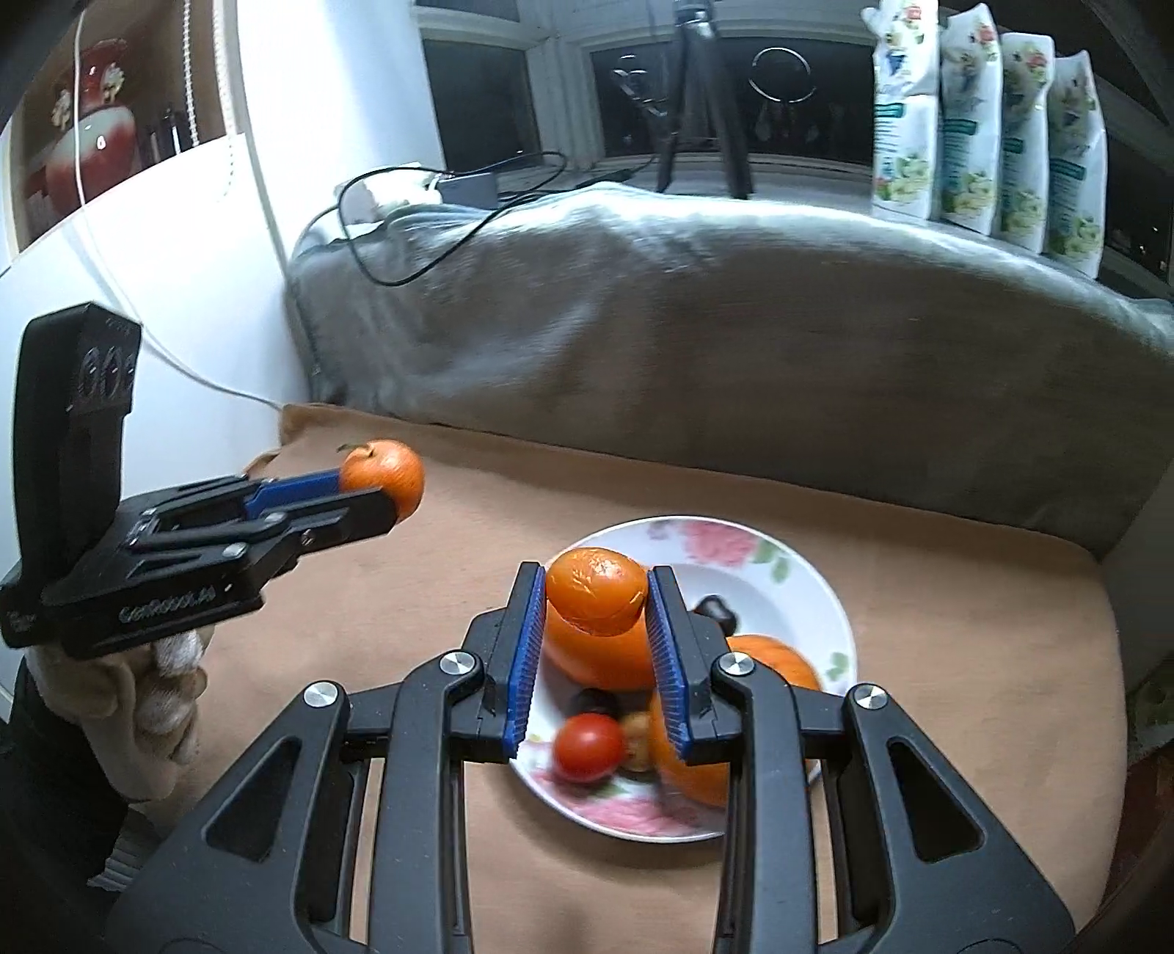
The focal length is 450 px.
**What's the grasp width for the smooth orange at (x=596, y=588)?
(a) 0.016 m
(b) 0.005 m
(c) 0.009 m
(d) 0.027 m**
d

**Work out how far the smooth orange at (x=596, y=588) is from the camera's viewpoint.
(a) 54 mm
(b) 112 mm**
b

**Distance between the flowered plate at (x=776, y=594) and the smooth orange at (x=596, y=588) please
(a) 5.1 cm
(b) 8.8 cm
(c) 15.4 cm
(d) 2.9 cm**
c

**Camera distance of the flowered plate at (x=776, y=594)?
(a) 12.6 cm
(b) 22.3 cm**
b

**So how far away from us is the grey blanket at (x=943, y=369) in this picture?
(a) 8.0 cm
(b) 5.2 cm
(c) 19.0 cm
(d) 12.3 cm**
c

